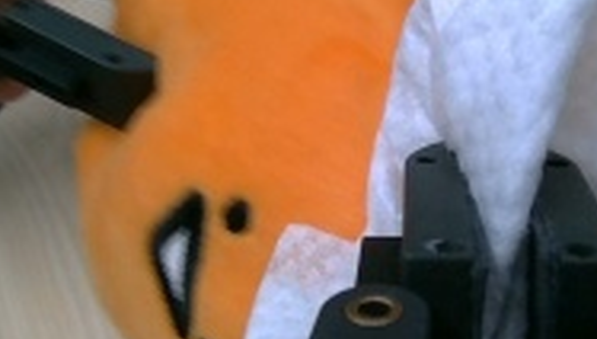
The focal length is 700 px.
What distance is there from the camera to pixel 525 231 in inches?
3.31

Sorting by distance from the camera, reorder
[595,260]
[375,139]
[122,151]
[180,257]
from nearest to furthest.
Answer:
[595,260] < [375,139] < [180,257] < [122,151]

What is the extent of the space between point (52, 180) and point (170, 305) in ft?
0.59

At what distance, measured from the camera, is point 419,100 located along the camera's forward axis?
0.11 m

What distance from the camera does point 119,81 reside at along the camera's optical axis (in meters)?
0.16

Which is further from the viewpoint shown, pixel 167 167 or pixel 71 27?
pixel 71 27

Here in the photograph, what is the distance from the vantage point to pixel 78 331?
243 millimetres

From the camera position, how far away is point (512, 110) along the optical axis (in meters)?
0.08

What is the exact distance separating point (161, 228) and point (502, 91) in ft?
0.28

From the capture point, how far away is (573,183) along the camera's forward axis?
88 millimetres

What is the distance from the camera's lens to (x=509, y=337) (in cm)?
8.4

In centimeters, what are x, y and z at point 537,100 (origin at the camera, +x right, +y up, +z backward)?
(2.9, 0.8, -8.1)

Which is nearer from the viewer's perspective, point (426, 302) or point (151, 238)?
point (426, 302)

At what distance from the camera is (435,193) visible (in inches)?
3.41

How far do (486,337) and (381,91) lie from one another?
49 millimetres

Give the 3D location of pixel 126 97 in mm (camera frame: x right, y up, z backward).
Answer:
(-38, 17, -166)

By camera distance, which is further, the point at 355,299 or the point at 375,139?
the point at 375,139

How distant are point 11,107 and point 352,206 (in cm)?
28.6

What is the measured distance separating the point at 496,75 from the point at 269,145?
5.2cm

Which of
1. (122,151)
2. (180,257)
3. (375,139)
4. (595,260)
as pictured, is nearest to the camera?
(595,260)

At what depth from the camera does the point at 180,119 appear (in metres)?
0.15

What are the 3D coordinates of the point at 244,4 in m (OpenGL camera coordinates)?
(-0.011, 0.036, -0.155)

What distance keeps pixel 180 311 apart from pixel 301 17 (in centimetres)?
6.4
